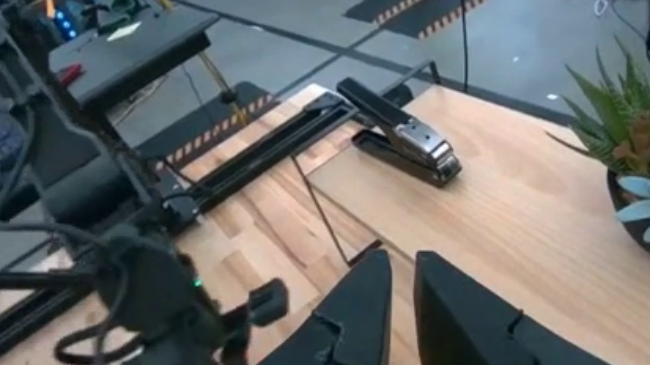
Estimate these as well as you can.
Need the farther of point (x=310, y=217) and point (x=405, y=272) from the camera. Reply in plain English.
The more distant is point (x=310, y=217).

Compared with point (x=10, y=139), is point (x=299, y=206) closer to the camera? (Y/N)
Y

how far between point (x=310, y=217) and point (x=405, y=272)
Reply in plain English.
About 195 millimetres apart.

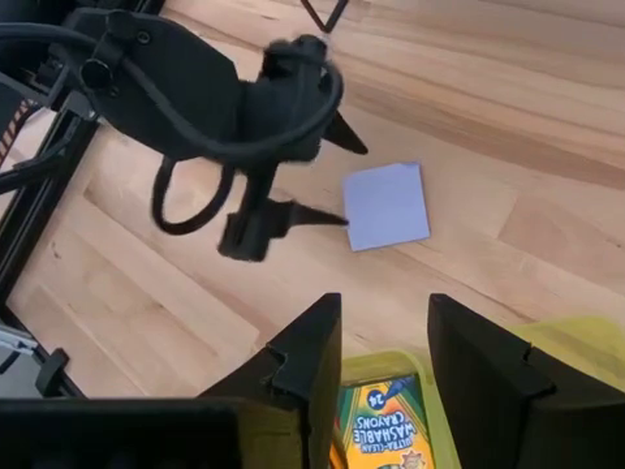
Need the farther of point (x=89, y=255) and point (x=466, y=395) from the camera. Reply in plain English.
The more distant is point (x=89, y=255).

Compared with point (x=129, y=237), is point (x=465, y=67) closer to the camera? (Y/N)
Y

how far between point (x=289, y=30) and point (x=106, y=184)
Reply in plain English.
About 327 millimetres apart.

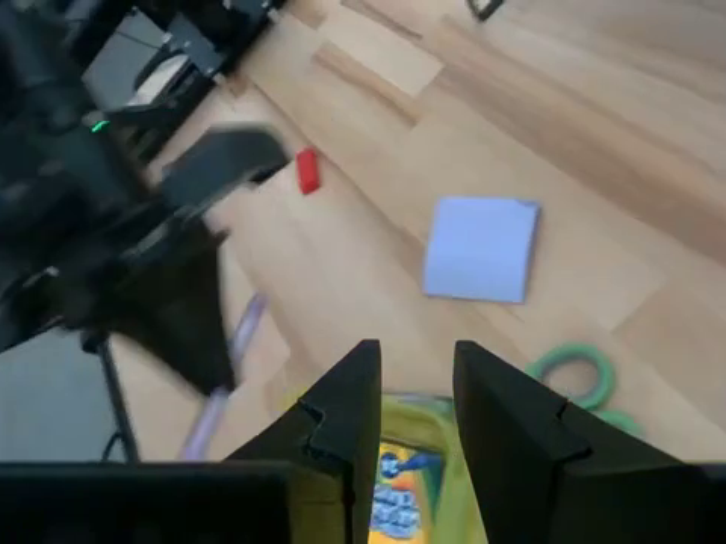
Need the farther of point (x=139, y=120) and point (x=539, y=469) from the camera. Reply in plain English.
The more distant is point (x=139, y=120).

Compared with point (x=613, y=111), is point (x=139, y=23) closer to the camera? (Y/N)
N

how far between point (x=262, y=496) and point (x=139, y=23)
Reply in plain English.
About 1132 millimetres apart.

